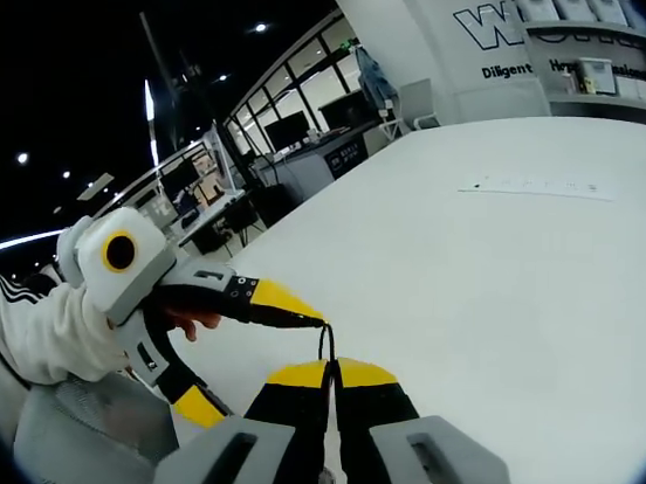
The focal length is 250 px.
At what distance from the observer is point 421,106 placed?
73.21 inches

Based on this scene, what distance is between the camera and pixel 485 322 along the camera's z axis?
176 mm

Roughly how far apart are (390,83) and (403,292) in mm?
2413

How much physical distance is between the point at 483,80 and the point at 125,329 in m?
2.631

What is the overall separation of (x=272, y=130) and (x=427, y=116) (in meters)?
1.633

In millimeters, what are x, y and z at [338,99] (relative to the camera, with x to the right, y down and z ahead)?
(216, -1984, 3047)

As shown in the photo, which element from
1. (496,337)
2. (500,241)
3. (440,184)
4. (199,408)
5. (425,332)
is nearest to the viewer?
(199,408)

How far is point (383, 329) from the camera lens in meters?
0.230

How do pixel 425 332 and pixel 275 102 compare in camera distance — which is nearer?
pixel 425 332

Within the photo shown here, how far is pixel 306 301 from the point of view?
12.82 inches

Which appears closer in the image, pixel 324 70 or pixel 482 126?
pixel 482 126

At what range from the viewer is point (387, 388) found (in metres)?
0.075

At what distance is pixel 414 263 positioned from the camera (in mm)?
290

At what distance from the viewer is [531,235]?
218 millimetres

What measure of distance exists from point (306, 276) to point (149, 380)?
28.8 cm

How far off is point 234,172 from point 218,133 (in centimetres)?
16.4

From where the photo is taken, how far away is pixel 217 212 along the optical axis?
691mm

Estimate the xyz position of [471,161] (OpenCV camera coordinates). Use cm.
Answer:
(32.9, -17.9, 46.1)

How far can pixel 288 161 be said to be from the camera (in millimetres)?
2345

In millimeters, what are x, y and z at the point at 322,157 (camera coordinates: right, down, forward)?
(-6, -730, 2046)

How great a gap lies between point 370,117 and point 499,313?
8.410 feet

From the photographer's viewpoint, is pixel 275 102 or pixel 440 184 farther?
pixel 275 102

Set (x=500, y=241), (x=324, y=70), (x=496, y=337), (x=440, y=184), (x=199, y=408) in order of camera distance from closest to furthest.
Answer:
(x=199, y=408)
(x=496, y=337)
(x=500, y=241)
(x=440, y=184)
(x=324, y=70)
